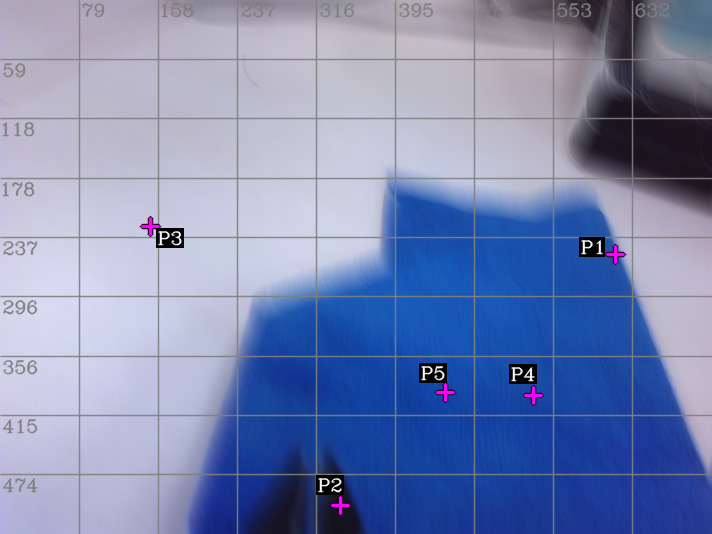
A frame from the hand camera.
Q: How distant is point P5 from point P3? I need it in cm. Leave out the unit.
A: 15.6
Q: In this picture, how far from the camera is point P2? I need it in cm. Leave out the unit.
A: 8.2
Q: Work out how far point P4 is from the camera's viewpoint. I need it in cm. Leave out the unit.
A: 18.9
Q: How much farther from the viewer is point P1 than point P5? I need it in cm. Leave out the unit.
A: 7.3
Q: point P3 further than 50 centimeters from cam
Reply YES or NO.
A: NO.
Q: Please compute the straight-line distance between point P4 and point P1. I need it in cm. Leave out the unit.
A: 10.6
